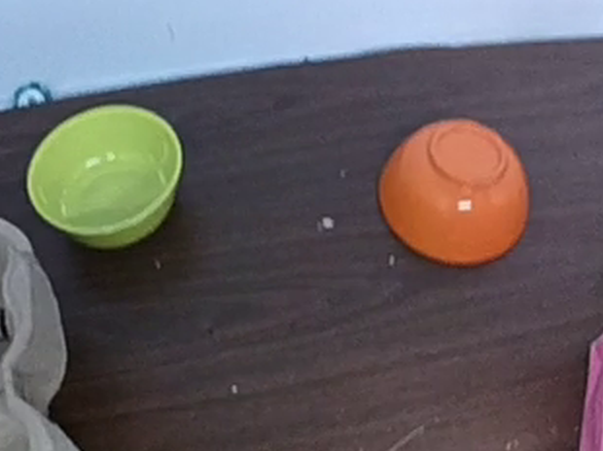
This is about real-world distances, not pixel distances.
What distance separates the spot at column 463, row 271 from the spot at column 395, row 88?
Around 7 inches, point to point.
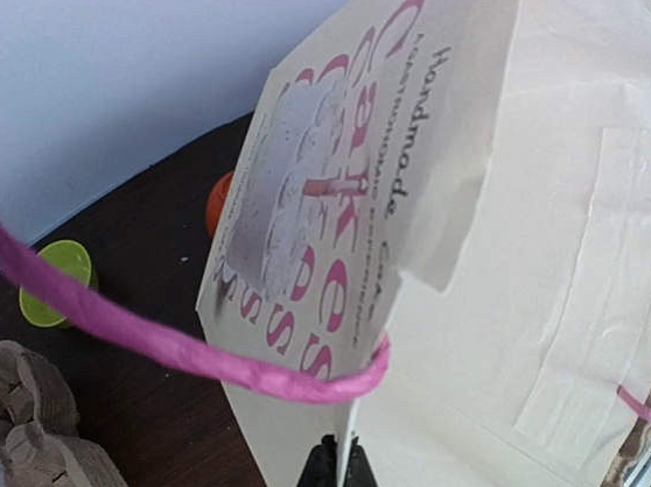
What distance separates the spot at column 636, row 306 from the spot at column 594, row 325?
Around 2 inches, point to point.
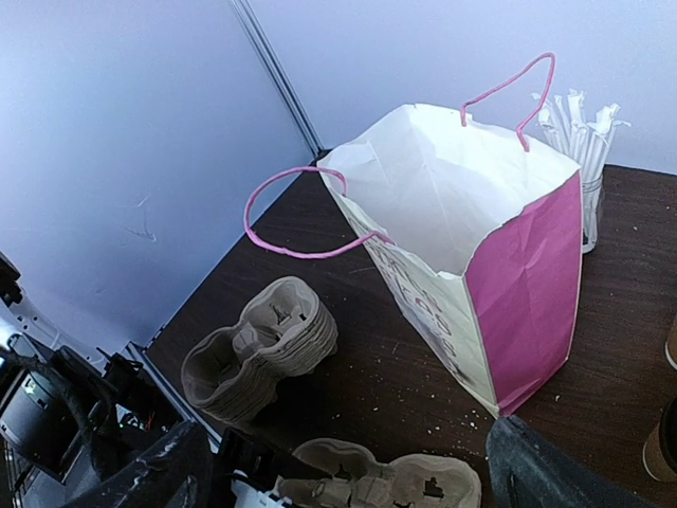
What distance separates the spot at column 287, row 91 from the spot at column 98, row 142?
Around 20 inches, point to point.
